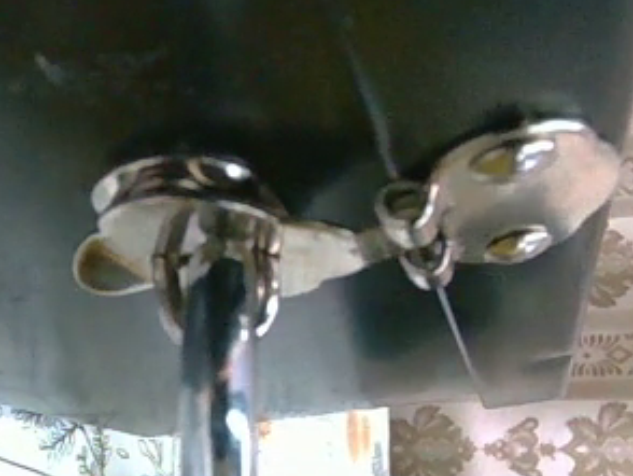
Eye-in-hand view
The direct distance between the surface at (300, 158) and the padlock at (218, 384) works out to 0.8 in.
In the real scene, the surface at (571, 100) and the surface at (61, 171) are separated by 1.6 in, point to point.
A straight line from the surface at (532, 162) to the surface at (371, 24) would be 0.8 in long.
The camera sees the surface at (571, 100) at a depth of 2.6 in.
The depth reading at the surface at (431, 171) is 2.9 in.
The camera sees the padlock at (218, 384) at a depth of 2.6 in.
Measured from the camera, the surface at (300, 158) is 2.8 in away.
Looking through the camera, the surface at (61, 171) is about 2.7 in away.
